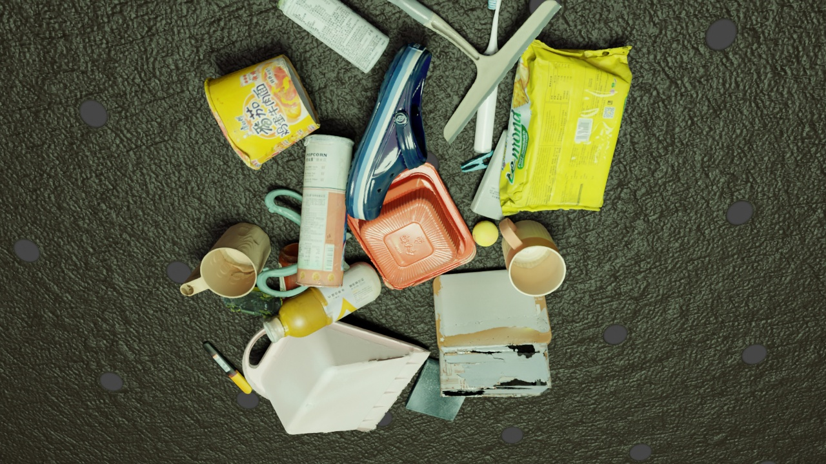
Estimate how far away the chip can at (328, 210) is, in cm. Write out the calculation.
Edge pixels: (329, 135), (319, 286)
Real size parallel to the image plane ~ 22.0 cm
Size in the image = sqrt((329 - 319)**2 + (286 - 135)**2) = 151 px
Focal length ~ 590 px
Distance = focal length * real size / size in the image = 590 * 22.0 / 151 = 86.0 cm
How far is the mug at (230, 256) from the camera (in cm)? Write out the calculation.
Edge pixels: (246, 222), (188, 296)
Real size parallel to the image plane ~ 14.7 cm
Size in the image = sqrt((246 - 188)**2 + (296 - 222)**2) = 94 px
Distance = focal length * real size / size in the image = 590 * 14.7 / 94 = 92.3 cm
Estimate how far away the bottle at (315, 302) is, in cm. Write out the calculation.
Edge pixels: (266, 334), (378, 274)
Real size parallel to the image plane ~ 19.6 cm
Size in the image = sqrt((378 - 266)**2 + (334 - 274)**2) = 127 px
Distance = focal length * real size / size in the image = 590 * 19.6 / 127 = 91.1 cm
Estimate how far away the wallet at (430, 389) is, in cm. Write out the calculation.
Edge pixels: (436, 359), (413, 411)
Real size parallel to the image plane ~ 10.3 cm
Size in the image = sqrt((436 - 413)**2 + (411 - 359)**2) = 57 px
Distance = focal length * real size / size in the image = 590 * 10.3 / 57 = 106.6 cm
